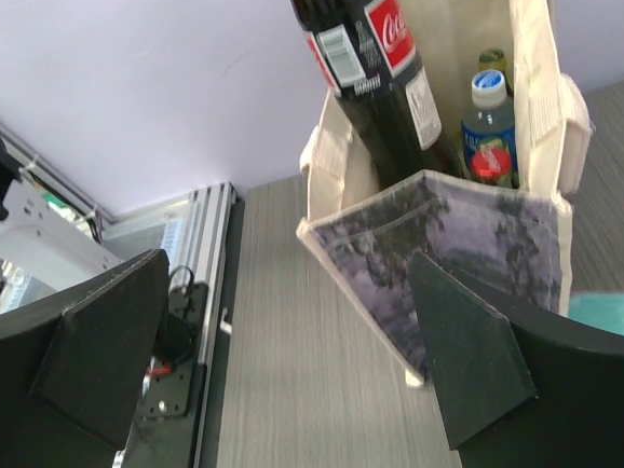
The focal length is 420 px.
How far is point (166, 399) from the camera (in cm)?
56.4
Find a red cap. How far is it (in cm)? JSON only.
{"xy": [491, 163], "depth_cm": 30.0}
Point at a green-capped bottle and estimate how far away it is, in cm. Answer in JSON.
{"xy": [493, 58], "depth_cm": 44.6}
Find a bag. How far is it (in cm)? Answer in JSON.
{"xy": [470, 1], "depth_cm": 43.9}
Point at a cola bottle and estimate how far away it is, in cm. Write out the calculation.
Location: (344, 4)
Endpoints: (327, 82), (414, 45)
Span in the image = √((414 − 327)² + (82 − 45)²) = 95 px
Real span ≈ 5.2 cm
Depth = focal length × real span / span in the image = 420 × 5.2 / 95 = 23.0 cm
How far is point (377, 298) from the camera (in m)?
0.32
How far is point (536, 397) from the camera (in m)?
0.07
